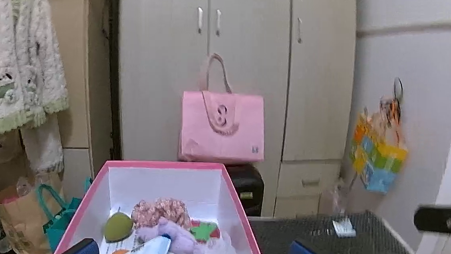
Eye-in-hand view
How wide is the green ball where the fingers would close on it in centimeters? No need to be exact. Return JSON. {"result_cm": 4}
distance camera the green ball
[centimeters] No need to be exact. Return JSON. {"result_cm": 46}
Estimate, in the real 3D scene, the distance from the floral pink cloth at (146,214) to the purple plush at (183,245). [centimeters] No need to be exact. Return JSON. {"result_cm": 12}
